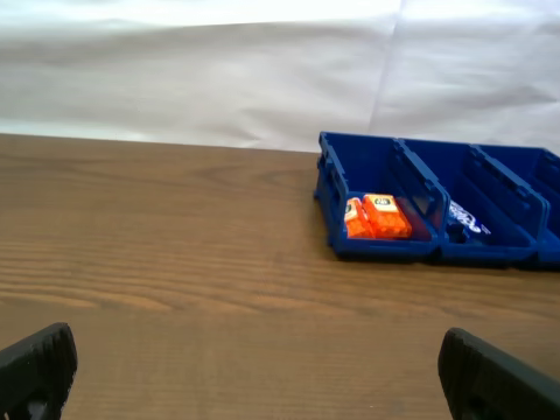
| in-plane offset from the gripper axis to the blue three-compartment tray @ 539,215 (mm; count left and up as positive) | -266, -93 |
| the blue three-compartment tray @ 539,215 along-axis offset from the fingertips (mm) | 272 |
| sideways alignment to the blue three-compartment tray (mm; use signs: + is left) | -266 |
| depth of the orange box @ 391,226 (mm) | 385 |
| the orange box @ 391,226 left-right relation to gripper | right |
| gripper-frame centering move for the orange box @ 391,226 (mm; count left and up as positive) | -127, -113 |
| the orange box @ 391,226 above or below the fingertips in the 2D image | above |
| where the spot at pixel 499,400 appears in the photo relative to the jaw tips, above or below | below |
